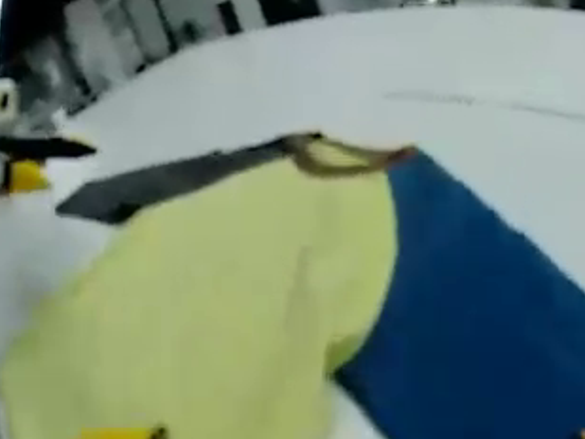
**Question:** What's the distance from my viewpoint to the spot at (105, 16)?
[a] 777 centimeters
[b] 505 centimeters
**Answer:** [b]

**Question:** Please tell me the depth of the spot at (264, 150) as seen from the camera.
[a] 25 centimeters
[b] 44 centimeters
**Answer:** [b]

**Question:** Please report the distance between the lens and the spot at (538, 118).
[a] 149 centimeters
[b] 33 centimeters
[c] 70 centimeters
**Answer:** [b]

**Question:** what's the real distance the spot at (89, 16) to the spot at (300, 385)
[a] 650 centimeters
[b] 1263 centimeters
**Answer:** [a]

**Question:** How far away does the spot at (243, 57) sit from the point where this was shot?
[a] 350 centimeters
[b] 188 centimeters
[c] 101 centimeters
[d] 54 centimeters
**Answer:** [c]

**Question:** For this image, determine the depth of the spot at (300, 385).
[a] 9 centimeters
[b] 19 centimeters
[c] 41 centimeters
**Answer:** [b]

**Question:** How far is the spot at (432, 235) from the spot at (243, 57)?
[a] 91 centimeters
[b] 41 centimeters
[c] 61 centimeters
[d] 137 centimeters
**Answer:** [a]

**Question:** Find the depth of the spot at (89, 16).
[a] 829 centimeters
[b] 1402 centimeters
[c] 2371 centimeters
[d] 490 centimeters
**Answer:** [d]

